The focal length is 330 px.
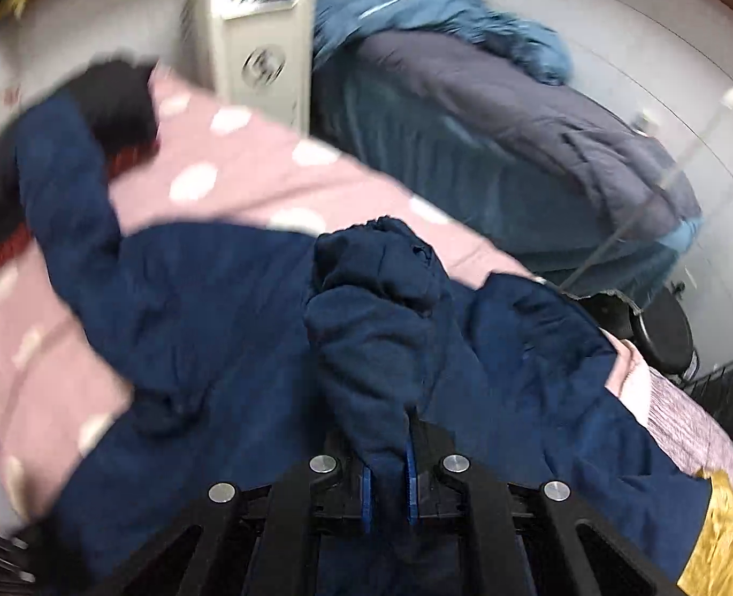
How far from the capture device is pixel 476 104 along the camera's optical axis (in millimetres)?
722

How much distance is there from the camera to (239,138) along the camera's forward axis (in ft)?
1.654

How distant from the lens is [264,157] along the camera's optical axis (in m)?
0.479

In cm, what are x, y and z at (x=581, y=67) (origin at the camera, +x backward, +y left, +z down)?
(-90.3, -87.7, -99.9)

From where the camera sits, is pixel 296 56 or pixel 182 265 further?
pixel 296 56

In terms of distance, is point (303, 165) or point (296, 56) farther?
point (296, 56)

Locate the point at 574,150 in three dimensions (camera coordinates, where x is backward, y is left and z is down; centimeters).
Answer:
(-54.8, -43.6, -32.4)

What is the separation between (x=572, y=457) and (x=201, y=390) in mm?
311

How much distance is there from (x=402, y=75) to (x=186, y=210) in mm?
887

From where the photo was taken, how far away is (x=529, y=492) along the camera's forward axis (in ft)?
0.215

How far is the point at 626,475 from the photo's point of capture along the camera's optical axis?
0.199 meters

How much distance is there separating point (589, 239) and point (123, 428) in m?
0.829

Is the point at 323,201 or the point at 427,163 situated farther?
the point at 427,163

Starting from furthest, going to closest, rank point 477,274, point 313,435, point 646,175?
1. point 646,175
2. point 477,274
3. point 313,435

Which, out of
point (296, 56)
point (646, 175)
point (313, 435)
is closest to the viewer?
point (313, 435)

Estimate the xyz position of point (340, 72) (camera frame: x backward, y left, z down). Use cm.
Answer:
(-123.3, 13.5, -102.5)

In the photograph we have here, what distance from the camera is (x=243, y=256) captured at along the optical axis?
0.311 m

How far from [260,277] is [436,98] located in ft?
2.761

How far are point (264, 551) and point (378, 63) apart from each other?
1322mm

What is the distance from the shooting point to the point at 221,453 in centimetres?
18.6

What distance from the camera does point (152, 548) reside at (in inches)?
1.69

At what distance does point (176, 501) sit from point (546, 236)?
83.9 centimetres

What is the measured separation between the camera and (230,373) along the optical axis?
232 millimetres
